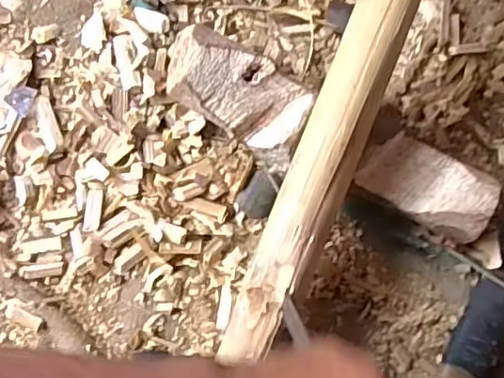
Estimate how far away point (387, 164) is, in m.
0.513
